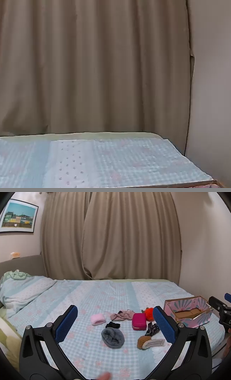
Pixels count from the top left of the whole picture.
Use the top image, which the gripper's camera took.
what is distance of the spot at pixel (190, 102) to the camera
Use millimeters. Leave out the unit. 1147
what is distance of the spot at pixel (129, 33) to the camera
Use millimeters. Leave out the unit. 1164
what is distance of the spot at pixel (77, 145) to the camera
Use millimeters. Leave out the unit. 910
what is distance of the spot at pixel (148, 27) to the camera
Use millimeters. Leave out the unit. 1183
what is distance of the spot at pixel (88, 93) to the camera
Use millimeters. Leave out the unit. 1154
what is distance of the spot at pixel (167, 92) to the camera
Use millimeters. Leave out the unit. 1175
